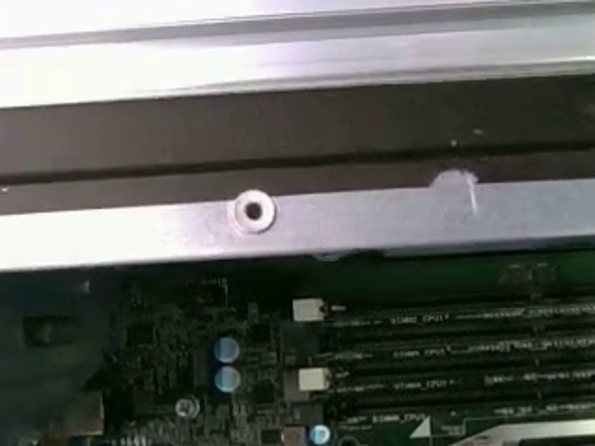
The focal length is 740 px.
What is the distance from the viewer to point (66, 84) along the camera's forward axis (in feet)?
0.915

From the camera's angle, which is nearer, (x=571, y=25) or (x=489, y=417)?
(x=489, y=417)

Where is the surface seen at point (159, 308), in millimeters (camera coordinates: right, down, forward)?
(-43, 27, 237)

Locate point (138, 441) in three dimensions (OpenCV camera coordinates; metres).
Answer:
(-0.049, 0.068, 0.232)

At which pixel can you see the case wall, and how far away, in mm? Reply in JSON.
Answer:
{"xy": [344, 215], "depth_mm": 84}

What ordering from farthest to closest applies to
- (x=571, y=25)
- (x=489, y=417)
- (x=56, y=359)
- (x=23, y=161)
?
1. (x=571, y=25)
2. (x=489, y=417)
3. (x=56, y=359)
4. (x=23, y=161)

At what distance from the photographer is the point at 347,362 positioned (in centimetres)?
22.5

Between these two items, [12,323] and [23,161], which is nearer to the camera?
[23,161]

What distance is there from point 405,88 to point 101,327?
0.127 metres

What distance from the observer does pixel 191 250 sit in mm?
86

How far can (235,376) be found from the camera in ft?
0.733

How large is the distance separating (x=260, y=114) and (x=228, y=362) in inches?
6.16

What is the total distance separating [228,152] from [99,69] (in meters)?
0.207

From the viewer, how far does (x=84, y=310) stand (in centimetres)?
17.7

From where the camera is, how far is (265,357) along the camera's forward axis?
231 mm

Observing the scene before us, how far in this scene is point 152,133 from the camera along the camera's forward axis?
3.41 inches

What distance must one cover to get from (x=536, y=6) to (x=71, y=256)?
0.727 ft

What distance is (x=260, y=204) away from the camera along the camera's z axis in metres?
0.085
